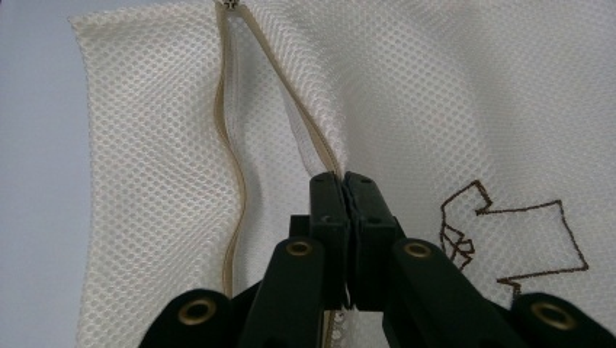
Range to the bag at x=471, y=109?
Approximately 17.6 centimetres.
